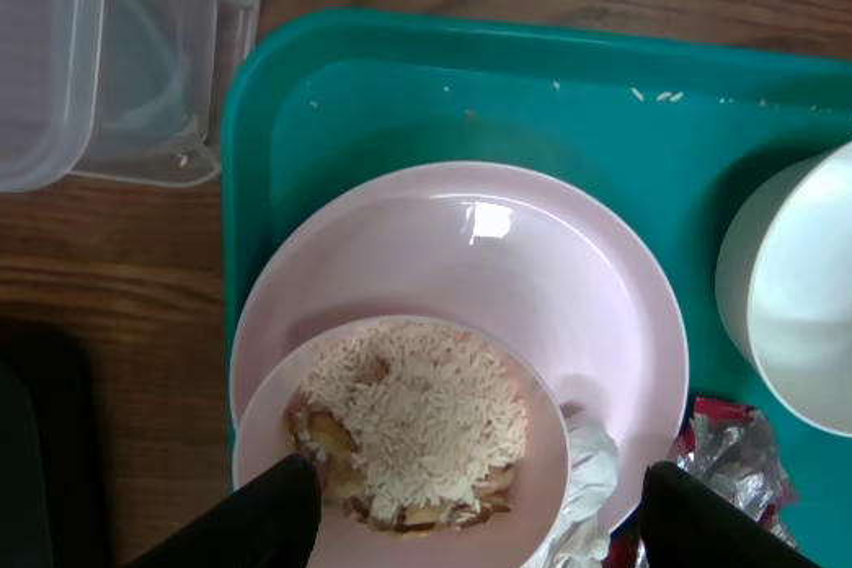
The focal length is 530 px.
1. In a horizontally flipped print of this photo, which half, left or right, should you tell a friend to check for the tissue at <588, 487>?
left
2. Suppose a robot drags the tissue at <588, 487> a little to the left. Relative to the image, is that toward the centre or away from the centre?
toward the centre
